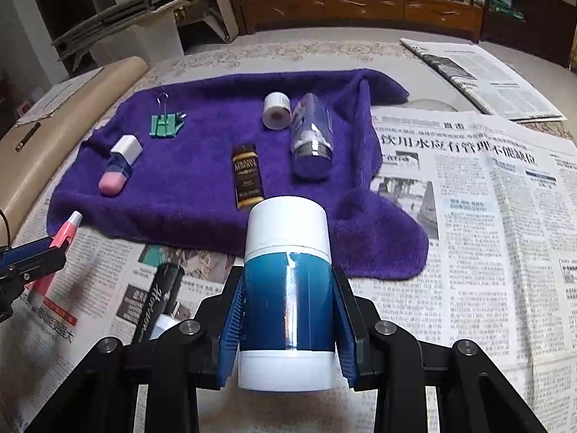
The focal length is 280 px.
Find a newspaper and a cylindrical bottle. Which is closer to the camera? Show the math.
Newspaper: pixel (479, 73), depth: about 33.3 cm
Cylindrical bottle: pixel (287, 331), depth: about 8.6 cm
Compare the depths: 8.6 < 33.3
Closer: cylindrical bottle
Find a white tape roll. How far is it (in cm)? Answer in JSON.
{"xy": [275, 115], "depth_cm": 27.1}
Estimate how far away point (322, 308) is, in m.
0.09
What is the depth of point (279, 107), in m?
0.27
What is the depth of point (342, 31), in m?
1.64
